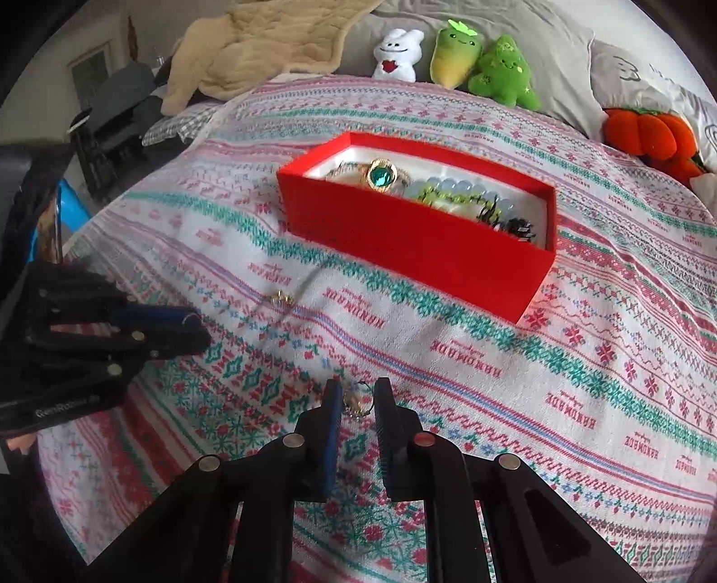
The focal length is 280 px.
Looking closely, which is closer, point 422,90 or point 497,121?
point 497,121

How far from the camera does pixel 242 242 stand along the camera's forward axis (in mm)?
198

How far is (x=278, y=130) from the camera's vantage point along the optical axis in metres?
0.35

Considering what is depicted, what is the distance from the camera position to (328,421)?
8.5cm

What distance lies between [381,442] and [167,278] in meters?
0.20

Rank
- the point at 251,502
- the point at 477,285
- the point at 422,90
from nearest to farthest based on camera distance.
the point at 251,502
the point at 477,285
the point at 422,90

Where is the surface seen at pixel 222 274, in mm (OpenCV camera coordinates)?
(-97, -14, 183)

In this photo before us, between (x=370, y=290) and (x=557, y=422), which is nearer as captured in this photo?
(x=557, y=422)

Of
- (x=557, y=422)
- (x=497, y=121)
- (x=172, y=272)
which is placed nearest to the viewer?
(x=557, y=422)

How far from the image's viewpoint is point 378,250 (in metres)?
0.17

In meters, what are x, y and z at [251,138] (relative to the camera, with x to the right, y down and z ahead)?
(-0.166, -0.243, 0.367)

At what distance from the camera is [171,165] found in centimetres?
35.5

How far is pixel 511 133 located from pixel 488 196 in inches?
9.69

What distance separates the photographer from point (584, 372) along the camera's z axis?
118 millimetres

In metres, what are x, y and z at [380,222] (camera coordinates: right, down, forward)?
(0.013, -0.040, 0.156)

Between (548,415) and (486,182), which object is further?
(486,182)

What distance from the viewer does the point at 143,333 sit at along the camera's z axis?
0.11 metres

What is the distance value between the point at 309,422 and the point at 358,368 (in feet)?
0.19

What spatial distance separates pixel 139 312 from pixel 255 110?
560 mm

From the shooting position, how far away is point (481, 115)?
323mm

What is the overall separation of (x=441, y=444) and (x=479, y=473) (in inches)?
0.60

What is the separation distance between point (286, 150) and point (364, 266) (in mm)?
214

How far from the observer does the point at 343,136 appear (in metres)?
0.21
